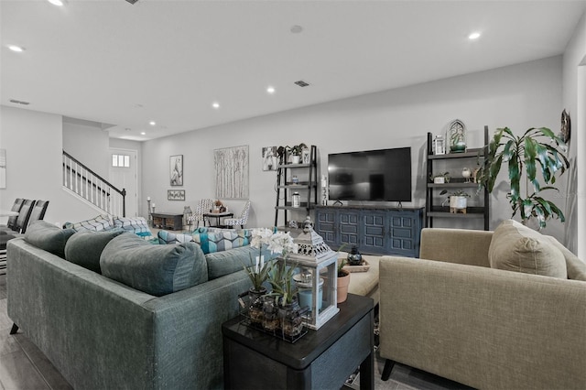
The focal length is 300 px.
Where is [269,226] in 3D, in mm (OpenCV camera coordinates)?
(-503, 680, 6363)

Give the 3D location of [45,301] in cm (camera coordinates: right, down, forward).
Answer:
(-145, 62, 173)

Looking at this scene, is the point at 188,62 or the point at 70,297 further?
the point at 188,62

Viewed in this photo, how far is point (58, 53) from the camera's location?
3.51 meters

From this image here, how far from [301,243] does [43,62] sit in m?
4.47

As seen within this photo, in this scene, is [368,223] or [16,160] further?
[16,160]

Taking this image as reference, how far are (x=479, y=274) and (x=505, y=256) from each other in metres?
0.18

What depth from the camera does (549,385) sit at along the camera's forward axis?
1.32 meters

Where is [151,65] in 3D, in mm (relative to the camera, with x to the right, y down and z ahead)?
(-1841, -1686, 3846)

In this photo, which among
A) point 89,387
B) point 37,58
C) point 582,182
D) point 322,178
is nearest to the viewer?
point 89,387

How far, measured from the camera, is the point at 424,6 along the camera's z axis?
2650mm

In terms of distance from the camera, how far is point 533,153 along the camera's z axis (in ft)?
9.68

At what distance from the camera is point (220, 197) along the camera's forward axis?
24.2ft

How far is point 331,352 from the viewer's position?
1.14 metres

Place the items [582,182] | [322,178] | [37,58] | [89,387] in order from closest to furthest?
[89,387], [582,182], [37,58], [322,178]

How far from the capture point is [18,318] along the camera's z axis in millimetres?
2109

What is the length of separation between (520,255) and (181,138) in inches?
323

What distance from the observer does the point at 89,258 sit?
165 cm

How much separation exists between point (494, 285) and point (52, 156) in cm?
763

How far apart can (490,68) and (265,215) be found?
4.69 metres

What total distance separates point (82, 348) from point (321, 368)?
1.18 meters

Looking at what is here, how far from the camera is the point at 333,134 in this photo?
18.1ft

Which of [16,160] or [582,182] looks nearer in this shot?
[582,182]
